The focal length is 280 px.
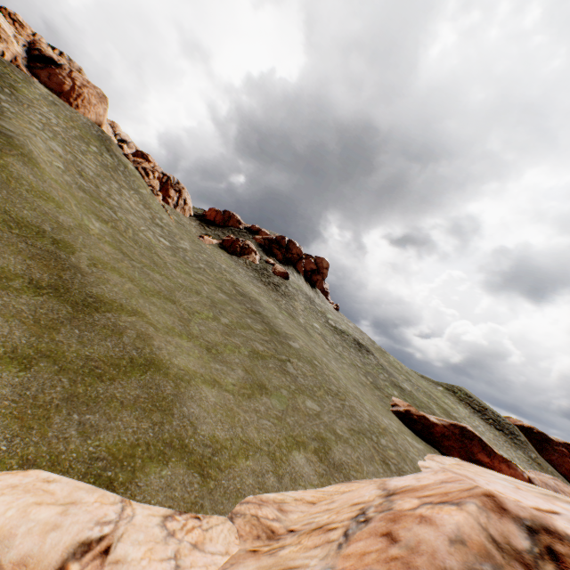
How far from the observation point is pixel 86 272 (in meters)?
12.0

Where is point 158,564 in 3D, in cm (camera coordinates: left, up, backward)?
(218, -483, -493)

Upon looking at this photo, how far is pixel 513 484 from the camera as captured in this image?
23.9 ft

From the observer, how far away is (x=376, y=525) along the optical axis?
541 cm

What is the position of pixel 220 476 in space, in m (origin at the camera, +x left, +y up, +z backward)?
(1.83, -5.41, -8.08)

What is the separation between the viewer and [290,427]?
12695 mm

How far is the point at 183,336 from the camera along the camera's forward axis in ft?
45.4

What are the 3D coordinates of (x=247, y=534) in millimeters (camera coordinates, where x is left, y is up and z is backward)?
(879, -5804, -6621)

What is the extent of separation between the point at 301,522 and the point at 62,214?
16.1 meters

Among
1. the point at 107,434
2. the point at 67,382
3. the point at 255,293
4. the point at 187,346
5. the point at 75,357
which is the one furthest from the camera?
the point at 255,293

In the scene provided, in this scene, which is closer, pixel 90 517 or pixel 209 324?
pixel 90 517

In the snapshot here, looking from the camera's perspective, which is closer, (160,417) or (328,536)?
(328,536)

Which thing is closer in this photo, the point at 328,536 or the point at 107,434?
the point at 328,536

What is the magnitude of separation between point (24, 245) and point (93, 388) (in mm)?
6873

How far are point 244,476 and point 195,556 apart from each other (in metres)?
3.28

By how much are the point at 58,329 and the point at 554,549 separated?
40.2 ft

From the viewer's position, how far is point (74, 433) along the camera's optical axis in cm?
668

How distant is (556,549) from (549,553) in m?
0.17

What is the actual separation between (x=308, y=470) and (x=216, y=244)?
122 feet

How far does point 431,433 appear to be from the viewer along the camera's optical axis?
26.8 m

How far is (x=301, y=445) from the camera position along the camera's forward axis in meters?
12.0

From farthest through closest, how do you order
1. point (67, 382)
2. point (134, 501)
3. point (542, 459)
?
point (542, 459) > point (67, 382) > point (134, 501)

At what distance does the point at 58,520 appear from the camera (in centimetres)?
479
